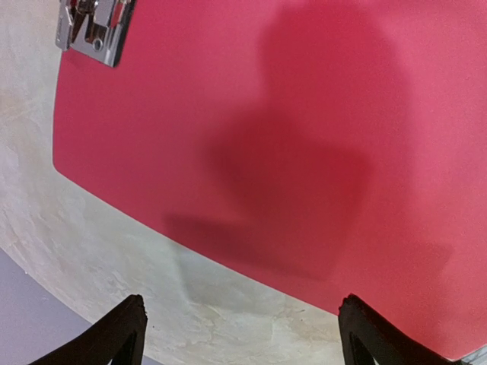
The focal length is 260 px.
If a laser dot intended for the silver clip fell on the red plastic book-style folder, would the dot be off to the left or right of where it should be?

Right.

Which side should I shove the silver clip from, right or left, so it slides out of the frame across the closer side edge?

Right.

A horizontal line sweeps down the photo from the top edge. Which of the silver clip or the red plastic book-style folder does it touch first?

The silver clip.

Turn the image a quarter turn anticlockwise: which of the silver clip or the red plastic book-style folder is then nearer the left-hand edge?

The silver clip.

